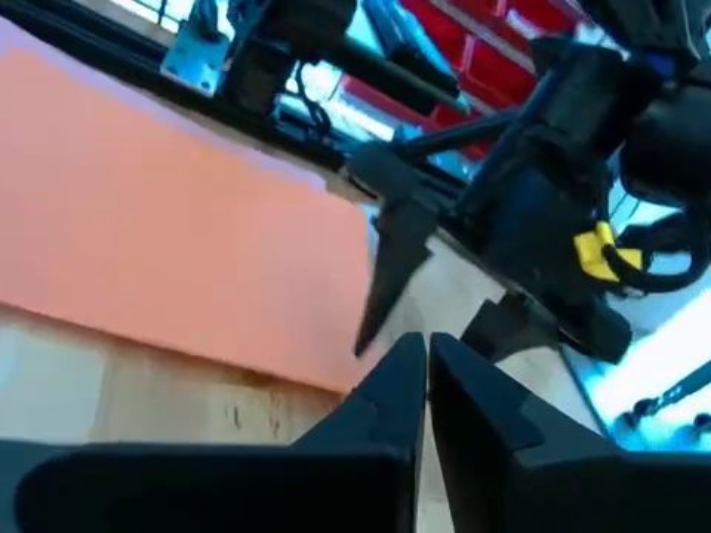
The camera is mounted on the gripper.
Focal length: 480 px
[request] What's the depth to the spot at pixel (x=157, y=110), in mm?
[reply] 403 mm.
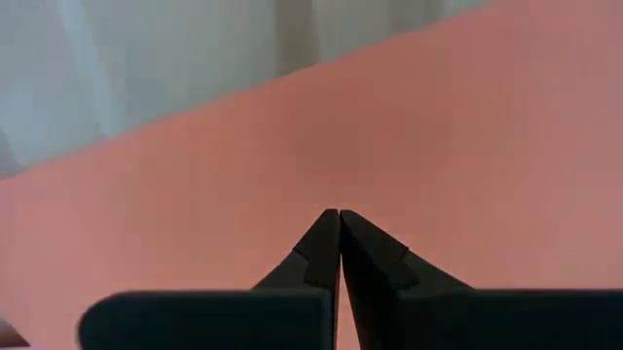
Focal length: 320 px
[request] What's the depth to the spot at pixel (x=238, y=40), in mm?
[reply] 109 mm.
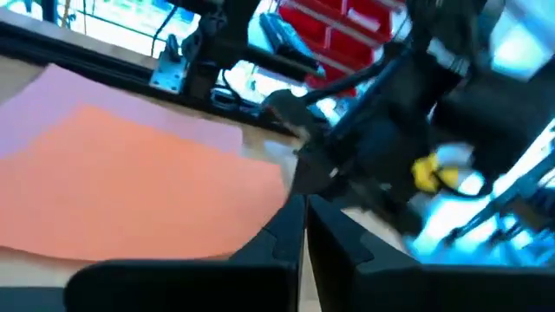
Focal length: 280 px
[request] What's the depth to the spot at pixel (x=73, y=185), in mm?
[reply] 290 mm.
